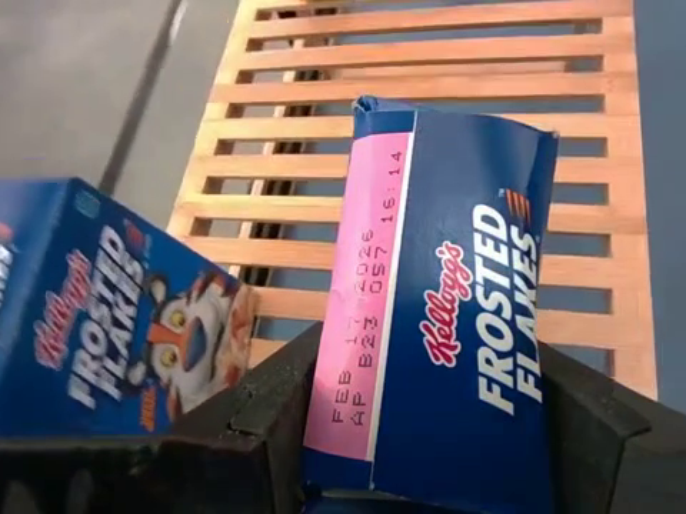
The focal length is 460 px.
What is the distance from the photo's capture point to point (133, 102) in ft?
5.88

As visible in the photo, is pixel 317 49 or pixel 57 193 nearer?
pixel 57 193

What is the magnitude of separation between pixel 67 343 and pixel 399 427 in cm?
11.1

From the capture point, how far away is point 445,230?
0.253 ft

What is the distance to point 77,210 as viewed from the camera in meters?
0.14

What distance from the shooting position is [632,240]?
0.673 ft

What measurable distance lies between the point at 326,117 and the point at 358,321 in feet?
0.73

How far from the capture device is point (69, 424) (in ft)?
0.46

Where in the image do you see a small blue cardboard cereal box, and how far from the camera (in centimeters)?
(430,309), 7.3 centimeters

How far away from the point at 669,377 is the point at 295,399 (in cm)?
36.2

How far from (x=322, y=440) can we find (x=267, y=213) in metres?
0.20

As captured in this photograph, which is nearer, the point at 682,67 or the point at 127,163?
the point at 682,67

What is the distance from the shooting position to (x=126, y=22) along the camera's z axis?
1.97 metres

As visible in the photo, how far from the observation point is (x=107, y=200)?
0.15m

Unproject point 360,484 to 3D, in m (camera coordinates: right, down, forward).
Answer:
(0.003, 0.033, 0.067)

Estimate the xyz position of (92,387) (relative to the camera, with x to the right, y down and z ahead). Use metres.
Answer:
(-0.077, 0.040, 0.145)

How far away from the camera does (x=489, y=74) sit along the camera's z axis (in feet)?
0.84

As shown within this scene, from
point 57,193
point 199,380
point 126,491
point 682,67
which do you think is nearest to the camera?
point 126,491
